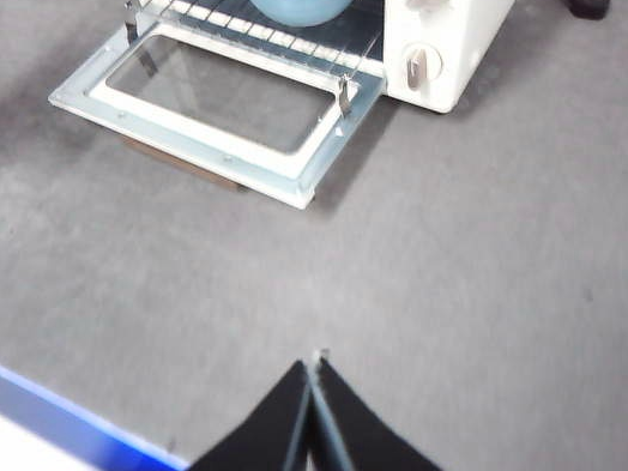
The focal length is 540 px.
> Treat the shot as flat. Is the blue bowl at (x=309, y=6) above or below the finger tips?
above
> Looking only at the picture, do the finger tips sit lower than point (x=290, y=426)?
no
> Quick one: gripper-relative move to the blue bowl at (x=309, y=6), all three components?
left 0.3 cm, up 11.1 cm and forward 37.7 cm
